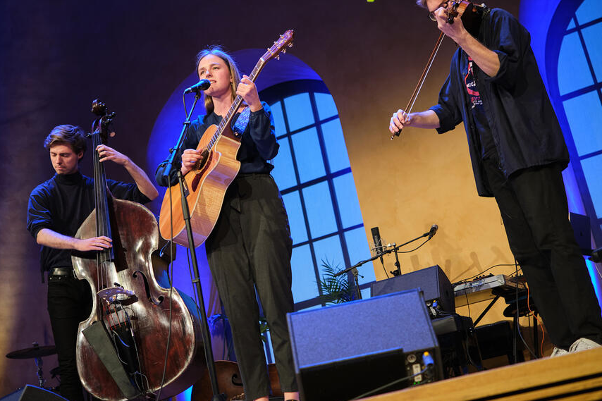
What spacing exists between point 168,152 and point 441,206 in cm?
253

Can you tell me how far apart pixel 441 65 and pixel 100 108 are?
245 cm

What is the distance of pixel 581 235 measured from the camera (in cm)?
344

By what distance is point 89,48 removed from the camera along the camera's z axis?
6072 mm

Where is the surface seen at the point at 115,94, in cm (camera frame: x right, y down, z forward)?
(-160, -91, 590)

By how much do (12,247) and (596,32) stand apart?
5144 mm

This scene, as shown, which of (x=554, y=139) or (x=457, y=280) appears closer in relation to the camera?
(x=554, y=139)

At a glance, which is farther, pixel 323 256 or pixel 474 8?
pixel 323 256

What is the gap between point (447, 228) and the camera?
15.2 ft

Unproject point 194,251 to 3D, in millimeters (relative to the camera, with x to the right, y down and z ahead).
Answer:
(-387, 186, 2493)

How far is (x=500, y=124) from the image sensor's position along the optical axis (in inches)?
99.1

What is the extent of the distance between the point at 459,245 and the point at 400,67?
1368mm

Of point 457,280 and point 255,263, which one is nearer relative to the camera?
point 255,263

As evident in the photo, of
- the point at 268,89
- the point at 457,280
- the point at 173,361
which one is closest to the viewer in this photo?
the point at 173,361

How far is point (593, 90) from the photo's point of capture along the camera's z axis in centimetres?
534

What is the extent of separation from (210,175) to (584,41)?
3.84 m

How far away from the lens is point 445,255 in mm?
4608

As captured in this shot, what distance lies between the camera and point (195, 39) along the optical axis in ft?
18.8

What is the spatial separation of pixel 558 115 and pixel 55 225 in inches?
148

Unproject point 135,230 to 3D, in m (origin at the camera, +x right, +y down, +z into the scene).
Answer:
(-0.81, 0.14, 3.37)

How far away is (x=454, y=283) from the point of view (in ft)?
14.5

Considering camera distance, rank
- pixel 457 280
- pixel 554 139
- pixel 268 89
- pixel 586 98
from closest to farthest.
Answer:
1. pixel 554 139
2. pixel 457 280
3. pixel 586 98
4. pixel 268 89

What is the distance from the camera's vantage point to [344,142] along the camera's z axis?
613cm
